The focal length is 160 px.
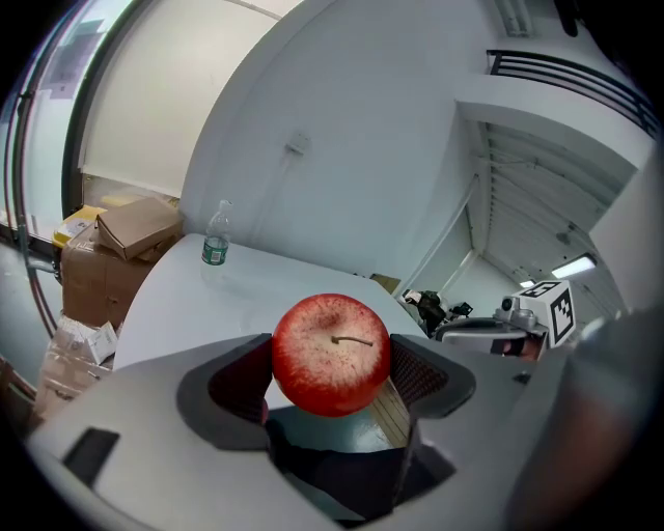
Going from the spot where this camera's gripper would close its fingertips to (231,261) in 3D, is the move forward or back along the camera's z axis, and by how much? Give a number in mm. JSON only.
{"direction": "forward", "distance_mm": 392}

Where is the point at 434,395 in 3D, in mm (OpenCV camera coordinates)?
(39, 50, 42)

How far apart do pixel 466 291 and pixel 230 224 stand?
20.893 ft

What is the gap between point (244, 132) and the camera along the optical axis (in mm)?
433

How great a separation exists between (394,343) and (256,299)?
43.9 centimetres

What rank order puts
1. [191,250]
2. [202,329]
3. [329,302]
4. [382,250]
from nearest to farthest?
1. [329,302]
2. [202,329]
3. [191,250]
4. [382,250]

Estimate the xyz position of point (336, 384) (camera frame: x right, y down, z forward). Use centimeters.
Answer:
(0.2, 5.7, 6.3)

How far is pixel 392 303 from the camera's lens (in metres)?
0.91

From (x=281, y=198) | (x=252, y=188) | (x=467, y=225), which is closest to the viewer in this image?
(x=252, y=188)

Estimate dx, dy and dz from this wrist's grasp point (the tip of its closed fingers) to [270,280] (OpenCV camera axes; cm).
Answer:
(-22.9, 0.7, 42.4)

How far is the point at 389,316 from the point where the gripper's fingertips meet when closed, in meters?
0.72

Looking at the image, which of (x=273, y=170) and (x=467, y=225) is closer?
(x=273, y=170)

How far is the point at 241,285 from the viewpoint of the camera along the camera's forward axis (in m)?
0.44

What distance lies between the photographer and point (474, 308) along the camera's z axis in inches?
159.80

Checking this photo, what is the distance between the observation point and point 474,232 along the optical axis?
3.21 meters

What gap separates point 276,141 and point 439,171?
1311 mm

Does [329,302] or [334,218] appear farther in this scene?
[334,218]

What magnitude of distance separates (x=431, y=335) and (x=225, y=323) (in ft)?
8.79

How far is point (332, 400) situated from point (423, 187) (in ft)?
4.73

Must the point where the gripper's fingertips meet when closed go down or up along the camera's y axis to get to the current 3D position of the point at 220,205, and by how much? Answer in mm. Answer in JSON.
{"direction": "up", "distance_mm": 187}

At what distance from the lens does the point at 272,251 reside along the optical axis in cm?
78.9

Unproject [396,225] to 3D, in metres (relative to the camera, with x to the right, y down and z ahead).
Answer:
(0.518, -0.305, 1.185)

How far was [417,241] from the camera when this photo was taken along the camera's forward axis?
1.53m

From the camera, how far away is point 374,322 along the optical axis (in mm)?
87

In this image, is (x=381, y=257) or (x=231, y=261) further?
(x=381, y=257)

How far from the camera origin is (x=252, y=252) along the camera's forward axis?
24.64 inches

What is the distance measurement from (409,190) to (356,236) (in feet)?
1.80
